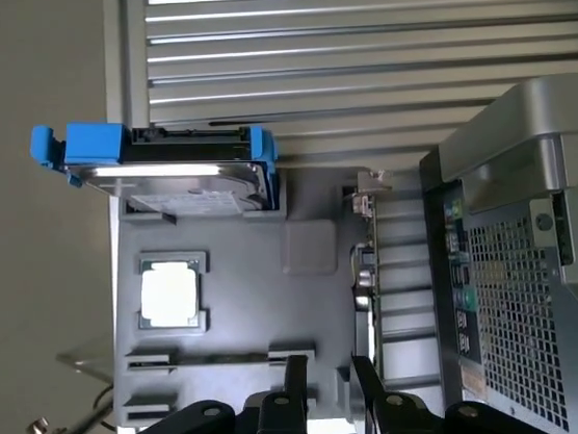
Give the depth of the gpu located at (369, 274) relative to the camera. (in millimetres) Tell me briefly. The gpu located at (369, 274) sits 266 mm from the camera.
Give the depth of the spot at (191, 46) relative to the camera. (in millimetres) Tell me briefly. The spot at (191, 46) sits 373 mm from the camera.
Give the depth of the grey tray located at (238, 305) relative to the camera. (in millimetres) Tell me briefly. The grey tray located at (238, 305) sits 337 mm from the camera.
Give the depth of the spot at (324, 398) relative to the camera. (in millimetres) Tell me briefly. The spot at (324, 398) sits 329 mm from the camera.
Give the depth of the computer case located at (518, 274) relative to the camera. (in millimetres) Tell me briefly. The computer case located at (518, 274) sits 238 mm from the camera.
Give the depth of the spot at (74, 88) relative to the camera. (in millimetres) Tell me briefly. The spot at (74, 88) sits 1246 mm from the camera.
